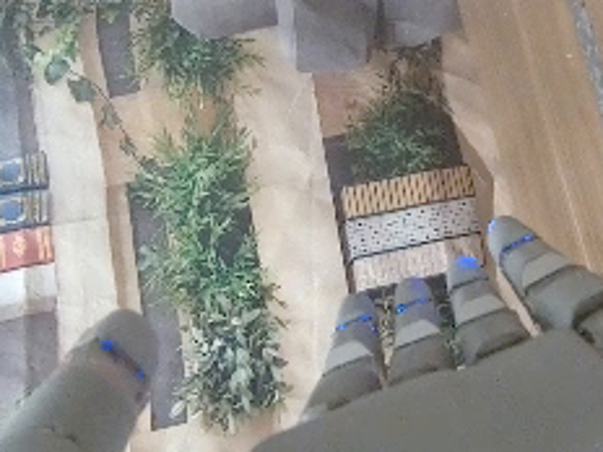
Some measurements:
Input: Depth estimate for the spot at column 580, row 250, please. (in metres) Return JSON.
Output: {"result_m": 0.343}
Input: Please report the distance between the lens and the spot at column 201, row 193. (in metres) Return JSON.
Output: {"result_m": 0.538}
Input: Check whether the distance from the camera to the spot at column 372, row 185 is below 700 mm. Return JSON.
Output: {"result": true}
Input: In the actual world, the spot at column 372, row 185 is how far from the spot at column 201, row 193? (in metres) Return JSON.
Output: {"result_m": 0.152}
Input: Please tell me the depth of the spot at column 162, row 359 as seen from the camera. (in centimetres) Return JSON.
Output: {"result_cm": 53.3}
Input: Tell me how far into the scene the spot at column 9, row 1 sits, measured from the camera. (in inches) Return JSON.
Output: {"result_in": 23.1}
